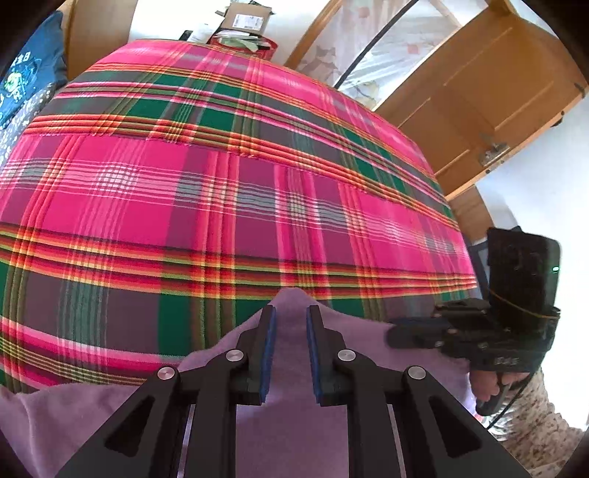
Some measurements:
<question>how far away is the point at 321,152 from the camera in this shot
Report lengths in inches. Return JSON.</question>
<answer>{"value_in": 10}</answer>
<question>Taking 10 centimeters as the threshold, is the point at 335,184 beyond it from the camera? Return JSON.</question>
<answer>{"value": true}</answer>
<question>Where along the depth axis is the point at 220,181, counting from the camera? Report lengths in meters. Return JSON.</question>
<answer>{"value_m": 0.17}</answer>
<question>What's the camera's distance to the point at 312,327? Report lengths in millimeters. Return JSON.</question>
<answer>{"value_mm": 100}</answer>
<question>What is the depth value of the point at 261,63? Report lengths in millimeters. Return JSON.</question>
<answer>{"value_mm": 310}</answer>
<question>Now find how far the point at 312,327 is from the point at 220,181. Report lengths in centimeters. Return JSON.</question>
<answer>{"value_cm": 13}</answer>
